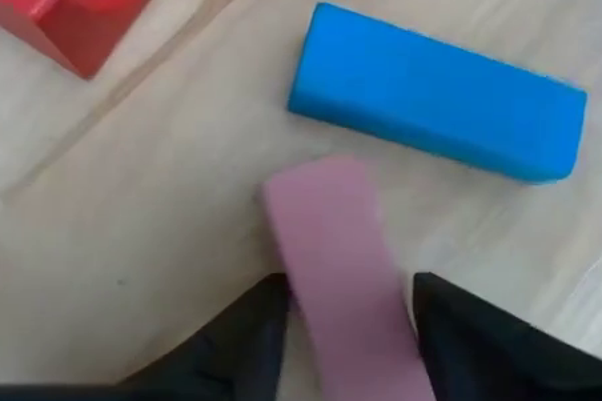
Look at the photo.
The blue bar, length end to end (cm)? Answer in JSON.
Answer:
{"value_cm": 7.1}
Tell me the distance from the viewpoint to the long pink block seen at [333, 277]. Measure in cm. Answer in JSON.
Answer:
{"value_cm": 9.8}
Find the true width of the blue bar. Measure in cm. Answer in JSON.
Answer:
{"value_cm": 2.5}
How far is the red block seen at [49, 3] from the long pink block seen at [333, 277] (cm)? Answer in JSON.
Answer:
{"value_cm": 7.7}
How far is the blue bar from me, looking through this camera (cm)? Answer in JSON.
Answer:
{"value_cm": 10.0}
